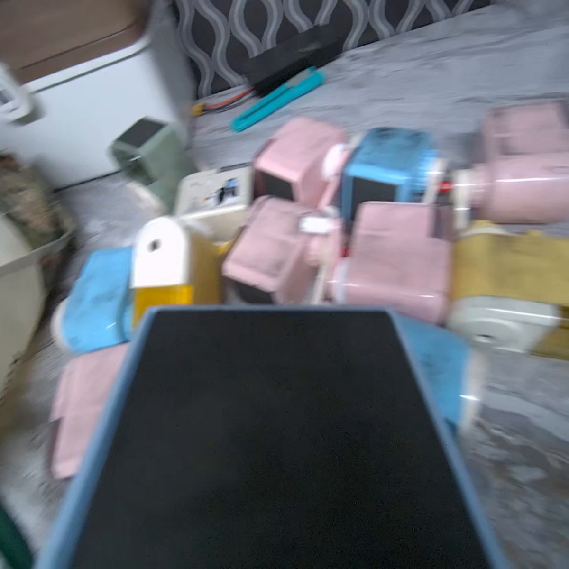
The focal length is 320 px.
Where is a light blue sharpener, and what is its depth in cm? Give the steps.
Location: (388, 170)
Edges: (341, 181), (437, 152)
Span in pixels = sqrt((437 - 341)^2 + (181 - 152)^2) = 100 px
Real span ≈ 8.5 cm
Depth = focal length * real span / span in pixels = 320 * 8.5 / 100 = 27.2 cm
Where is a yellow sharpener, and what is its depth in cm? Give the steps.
Location: (536, 291)
Edges: (530, 353), (550, 237)
Span in pixels = sqrt((550 - 530)^2 + (353 - 237)^2) = 118 px
Real span ≈ 7.0 cm
Depth = focal length * real span / span in pixels = 320 * 7.0 / 118 = 19.0 cm
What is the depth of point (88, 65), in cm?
33.6
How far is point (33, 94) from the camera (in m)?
0.358
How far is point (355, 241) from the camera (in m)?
0.230
